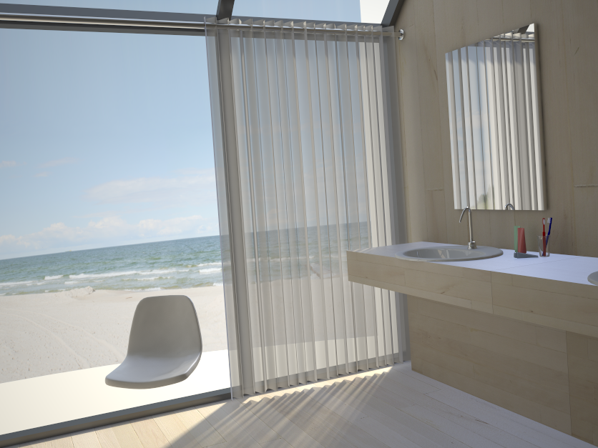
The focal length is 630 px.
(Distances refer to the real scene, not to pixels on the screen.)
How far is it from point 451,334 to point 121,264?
10.8 meters

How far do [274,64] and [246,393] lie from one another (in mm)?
1842

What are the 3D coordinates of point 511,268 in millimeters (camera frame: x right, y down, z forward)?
(874, 182, 2603)

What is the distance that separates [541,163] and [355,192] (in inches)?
45.2

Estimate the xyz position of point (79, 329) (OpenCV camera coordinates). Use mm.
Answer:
(-4475, 2156, 13039)

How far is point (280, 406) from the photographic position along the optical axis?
3407mm

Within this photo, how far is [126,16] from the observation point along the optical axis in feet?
10.8

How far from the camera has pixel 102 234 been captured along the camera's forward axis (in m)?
13.1

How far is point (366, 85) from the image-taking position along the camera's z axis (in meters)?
3.77

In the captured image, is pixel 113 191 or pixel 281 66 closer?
pixel 281 66

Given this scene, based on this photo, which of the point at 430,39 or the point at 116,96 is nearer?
the point at 430,39

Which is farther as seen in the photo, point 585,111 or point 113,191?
point 113,191

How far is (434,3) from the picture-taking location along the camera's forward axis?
3561 millimetres

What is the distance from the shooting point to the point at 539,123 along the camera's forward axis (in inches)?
115

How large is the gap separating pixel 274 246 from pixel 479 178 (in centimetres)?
118

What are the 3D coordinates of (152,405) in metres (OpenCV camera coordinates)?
(-0.79, 0.98, 3.46)

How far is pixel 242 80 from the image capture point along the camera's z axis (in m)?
3.44

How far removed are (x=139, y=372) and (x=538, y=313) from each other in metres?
1.72

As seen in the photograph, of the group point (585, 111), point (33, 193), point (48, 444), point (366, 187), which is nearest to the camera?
point (585, 111)

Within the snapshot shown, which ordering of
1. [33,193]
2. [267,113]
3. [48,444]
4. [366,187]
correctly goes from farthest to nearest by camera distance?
[33,193] > [366,187] > [267,113] > [48,444]

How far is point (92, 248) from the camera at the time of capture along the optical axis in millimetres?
13070

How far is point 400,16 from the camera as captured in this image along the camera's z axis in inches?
153

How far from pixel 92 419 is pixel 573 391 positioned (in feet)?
7.65
